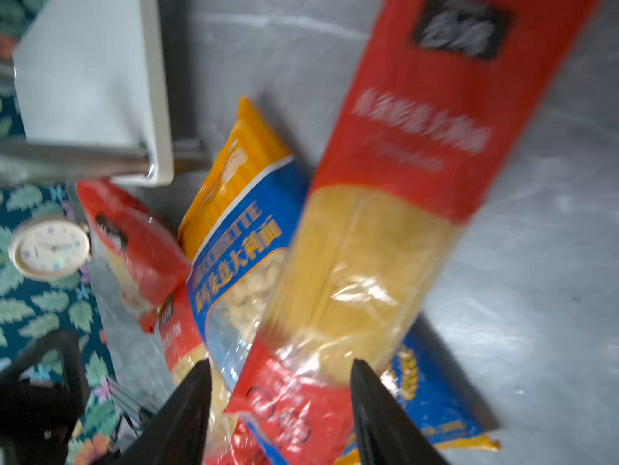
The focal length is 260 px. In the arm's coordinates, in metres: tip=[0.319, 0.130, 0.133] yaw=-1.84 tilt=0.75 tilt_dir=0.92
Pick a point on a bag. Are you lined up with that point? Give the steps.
Bag: at (459, 65)
Where the gripper would land, going straight down: (354, 301)
Error right in the picture ≈ 0.033 m
Error up in the picture ≈ 0.111 m
Picture right, in the arm's axes = (cos(yaw), sin(yaw)) = (cos(-1.84), sin(-1.84)) = (-0.266, -0.964)
Picture up, in the arm's axes = (-sin(yaw), cos(yaw)) = (0.964, -0.266)
Move = error right * picture right + error up * picture up = 0.033 * (-0.266, -0.964) + 0.111 * (0.964, -0.266) = (0.098, -0.061) m
Goal = tip + move = (0.319, 0.130) + (0.098, -0.061) = (0.417, 0.069) m
Length of the move = sqrt(0.098^2 + (-0.061)^2) = 0.115 m
Lined up (within 0.02 m)? 0.115 >= 0.02, so no
